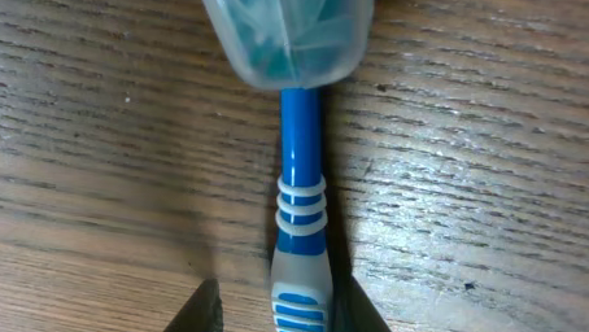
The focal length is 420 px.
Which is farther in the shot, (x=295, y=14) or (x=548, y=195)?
(x=548, y=195)

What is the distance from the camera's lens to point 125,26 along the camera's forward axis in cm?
6.5

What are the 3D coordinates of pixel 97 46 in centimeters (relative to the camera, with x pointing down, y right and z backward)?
(-2.0, -3.3, -6.7)

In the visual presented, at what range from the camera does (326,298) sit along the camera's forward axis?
0.285 ft

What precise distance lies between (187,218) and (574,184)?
0.075m

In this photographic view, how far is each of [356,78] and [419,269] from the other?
4.8 cm

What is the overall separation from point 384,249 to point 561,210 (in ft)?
0.111

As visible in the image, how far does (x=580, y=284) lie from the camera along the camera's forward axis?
0.096 meters

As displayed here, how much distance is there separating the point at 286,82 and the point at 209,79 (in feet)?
0.052

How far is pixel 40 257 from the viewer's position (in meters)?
0.098

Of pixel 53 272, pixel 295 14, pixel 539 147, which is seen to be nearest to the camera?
pixel 295 14

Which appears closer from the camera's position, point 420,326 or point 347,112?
point 347,112

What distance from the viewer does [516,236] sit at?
89 mm

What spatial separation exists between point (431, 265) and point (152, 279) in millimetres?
64

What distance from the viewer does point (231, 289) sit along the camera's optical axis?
0.102 metres

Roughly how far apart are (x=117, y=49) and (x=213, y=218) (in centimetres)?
3.9

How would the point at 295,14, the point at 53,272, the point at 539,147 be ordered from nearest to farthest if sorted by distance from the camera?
the point at 295,14
the point at 539,147
the point at 53,272

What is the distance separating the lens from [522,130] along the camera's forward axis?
0.244 ft

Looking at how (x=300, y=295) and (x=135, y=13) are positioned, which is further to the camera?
(x=300, y=295)

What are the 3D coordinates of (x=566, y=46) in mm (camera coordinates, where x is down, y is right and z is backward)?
(-18, 41, -66)

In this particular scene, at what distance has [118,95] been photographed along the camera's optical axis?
7.2cm

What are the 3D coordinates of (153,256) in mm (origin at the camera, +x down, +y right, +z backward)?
(21, -33, -96)

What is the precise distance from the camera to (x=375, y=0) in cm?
6.2
